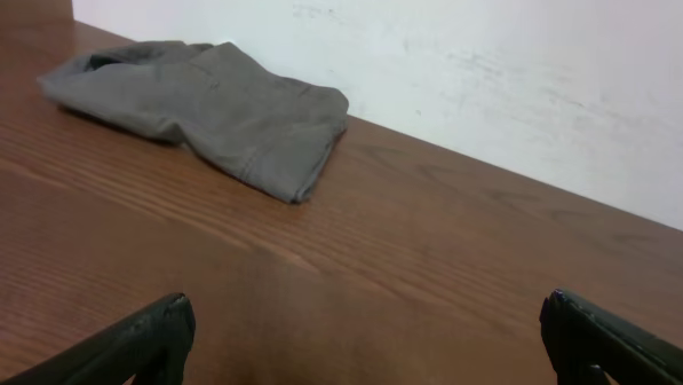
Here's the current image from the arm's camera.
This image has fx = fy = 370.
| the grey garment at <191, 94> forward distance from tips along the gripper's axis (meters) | 0.355 |
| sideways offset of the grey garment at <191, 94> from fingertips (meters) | left 0.204 |
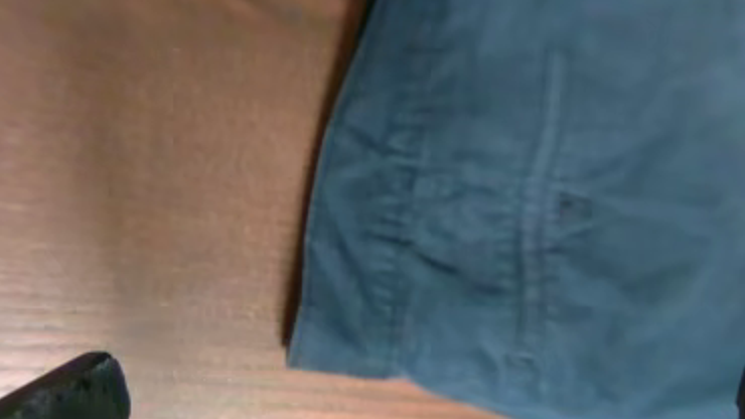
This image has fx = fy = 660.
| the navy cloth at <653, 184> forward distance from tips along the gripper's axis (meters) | 0.226 |
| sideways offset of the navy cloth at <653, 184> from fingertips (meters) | right 0.113 |
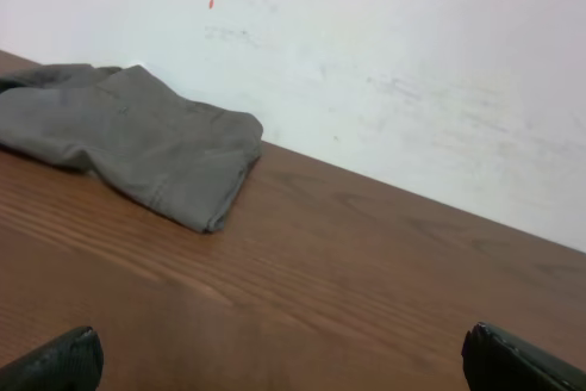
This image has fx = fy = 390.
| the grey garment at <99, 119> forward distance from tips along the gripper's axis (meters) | 0.355 |
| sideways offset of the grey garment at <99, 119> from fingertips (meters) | left 0.204 |
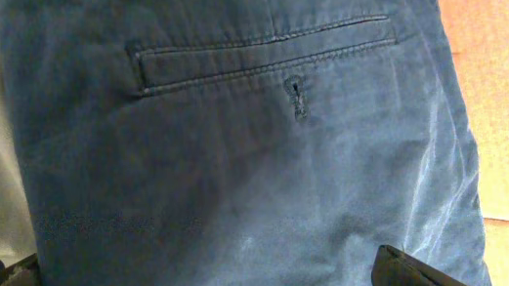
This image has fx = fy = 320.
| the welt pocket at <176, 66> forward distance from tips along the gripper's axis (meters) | 0.048 |
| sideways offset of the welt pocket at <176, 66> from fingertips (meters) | left 0.014 |
